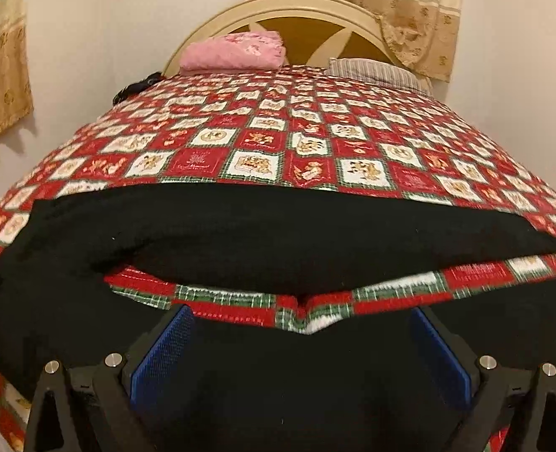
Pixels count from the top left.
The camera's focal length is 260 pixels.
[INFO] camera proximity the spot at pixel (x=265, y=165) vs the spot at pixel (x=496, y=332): the spot at pixel (x=496, y=332)
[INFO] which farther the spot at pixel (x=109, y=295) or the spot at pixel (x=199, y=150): the spot at pixel (x=199, y=150)
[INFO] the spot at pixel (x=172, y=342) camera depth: 0.092 m
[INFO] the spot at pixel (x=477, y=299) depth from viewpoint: 0.170 m
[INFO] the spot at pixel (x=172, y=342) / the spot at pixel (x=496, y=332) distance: 0.234 m
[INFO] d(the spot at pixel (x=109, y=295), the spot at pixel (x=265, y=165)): 0.283 m
